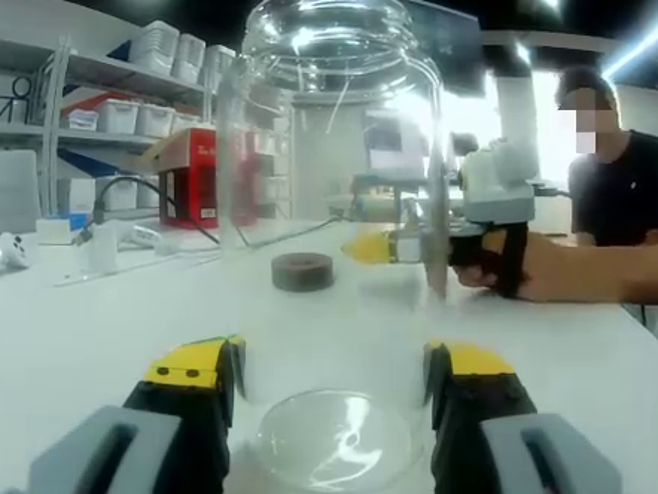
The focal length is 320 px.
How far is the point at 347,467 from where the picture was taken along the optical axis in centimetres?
9.8

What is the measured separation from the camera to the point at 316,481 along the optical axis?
9.4 centimetres

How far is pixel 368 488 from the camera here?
92 mm

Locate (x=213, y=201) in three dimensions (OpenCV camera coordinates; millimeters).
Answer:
(-279, -106, 721)

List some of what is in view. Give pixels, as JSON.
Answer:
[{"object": "dark shirt", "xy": [624, 186]}, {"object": "white table", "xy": [14, 357]}, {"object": "clear glass coffee can", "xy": [334, 209]}]

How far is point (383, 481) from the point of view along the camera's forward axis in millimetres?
95

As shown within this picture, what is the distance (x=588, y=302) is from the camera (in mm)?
231

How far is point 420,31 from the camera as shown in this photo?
0.805 m

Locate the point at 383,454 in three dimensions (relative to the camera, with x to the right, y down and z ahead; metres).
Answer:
(0.021, 0.081, 0.102)

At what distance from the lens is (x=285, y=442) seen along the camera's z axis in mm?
109

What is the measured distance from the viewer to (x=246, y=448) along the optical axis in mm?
114
